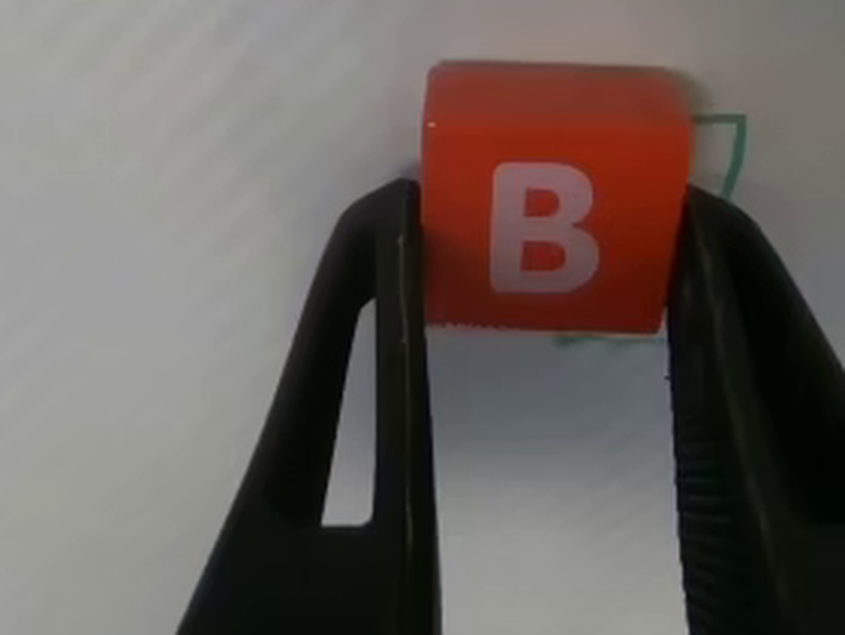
(1) Set the gripper width for the block at [554, 164]: how wide is it?
Solution: Roughly 3 cm.
(2) Give me the depth of the block at [554, 164].
Solution: Roughly 11 cm from the viewpoint.
